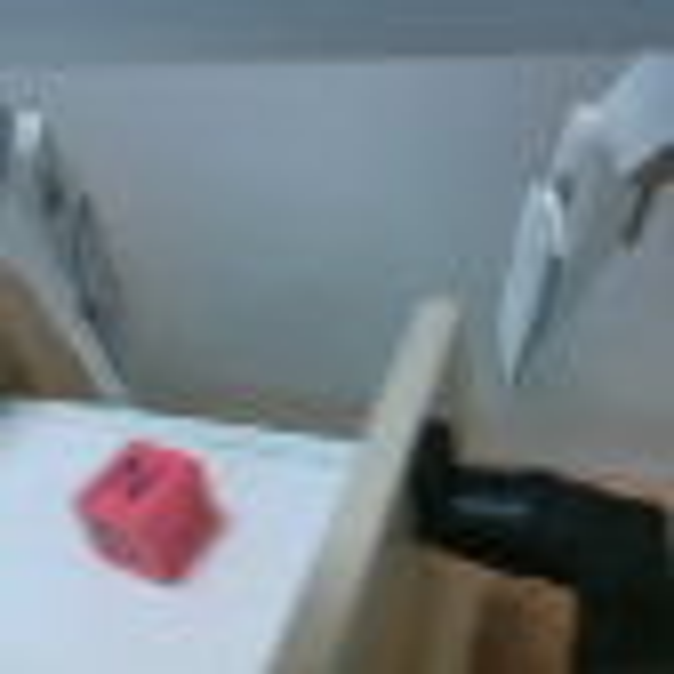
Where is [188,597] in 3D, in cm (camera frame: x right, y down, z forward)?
(-5.7, 9.5, 30.7)

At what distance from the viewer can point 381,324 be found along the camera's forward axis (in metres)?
0.481

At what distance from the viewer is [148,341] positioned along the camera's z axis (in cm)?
53.1

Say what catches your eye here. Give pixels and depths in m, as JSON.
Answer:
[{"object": "pink block", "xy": [148, 501], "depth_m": 0.299}]

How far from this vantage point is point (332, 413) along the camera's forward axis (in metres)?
0.533

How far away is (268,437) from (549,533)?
150 mm

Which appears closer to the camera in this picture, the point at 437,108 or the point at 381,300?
the point at 437,108

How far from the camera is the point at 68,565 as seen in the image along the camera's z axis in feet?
1.071

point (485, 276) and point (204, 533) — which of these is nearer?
point (204, 533)

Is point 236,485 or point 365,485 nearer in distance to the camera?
point 365,485

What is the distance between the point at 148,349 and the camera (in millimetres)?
536

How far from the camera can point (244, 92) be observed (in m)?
0.418

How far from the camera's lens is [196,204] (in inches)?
18.27

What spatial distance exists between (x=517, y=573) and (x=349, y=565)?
6.4cm

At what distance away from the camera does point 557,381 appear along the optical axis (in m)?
0.474

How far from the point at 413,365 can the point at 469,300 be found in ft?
0.592

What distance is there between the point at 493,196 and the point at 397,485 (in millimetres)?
213

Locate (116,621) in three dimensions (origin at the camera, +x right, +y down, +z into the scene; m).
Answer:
(-0.081, 0.101, 0.303)
